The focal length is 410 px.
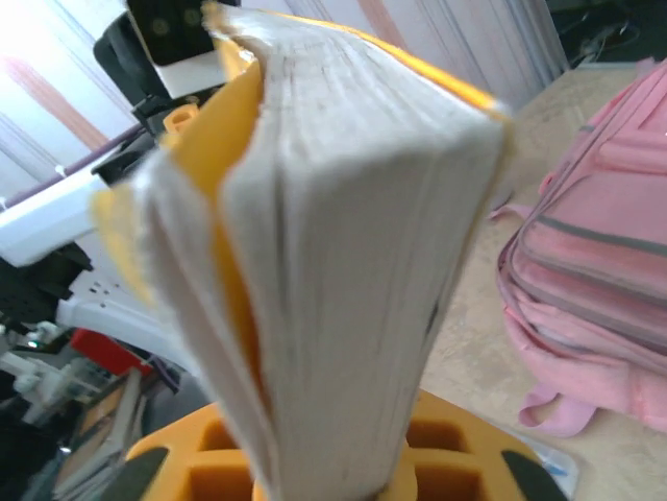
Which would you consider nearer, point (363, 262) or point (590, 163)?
point (363, 262)

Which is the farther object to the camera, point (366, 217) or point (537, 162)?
point (537, 162)

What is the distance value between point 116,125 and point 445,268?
2.515ft

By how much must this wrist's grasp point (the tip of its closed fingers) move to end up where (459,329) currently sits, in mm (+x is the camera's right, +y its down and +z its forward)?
(157, 66, 426)

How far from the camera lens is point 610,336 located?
1.080 feet

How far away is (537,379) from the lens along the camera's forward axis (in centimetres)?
41.1

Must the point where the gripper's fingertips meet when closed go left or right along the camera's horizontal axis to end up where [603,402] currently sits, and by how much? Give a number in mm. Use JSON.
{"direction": "right", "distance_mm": 220}

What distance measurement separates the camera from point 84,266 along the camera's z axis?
0.473 meters

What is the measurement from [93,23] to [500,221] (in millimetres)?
690

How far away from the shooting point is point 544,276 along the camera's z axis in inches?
15.94

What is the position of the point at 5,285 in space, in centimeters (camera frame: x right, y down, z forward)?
(-34.8, 3.8, 42.5)

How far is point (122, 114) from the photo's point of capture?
2.219ft

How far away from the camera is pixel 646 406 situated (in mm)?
309

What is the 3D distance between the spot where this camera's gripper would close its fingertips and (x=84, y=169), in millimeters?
352

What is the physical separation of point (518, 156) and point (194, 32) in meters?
0.624

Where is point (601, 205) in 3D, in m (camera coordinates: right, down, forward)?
(0.276, -0.046, 0.417)

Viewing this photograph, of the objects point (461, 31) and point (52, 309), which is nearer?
point (52, 309)

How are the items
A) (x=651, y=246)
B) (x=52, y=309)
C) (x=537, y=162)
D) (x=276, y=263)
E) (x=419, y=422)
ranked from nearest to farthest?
(x=276, y=263) → (x=419, y=422) → (x=651, y=246) → (x=52, y=309) → (x=537, y=162)

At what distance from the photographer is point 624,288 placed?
340mm

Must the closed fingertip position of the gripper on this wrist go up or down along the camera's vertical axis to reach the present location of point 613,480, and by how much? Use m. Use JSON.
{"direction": "down", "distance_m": 0.146}

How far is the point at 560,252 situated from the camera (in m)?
0.403

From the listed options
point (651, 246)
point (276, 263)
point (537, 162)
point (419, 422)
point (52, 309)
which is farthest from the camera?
point (537, 162)

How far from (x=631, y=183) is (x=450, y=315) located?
25.3 centimetres

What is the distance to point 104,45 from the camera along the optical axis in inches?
9.98

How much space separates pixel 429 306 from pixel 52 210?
1.355ft

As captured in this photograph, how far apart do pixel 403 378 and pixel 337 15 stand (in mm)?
787

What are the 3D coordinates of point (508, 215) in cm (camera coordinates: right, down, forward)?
(25.9, -5.1, 61.0)
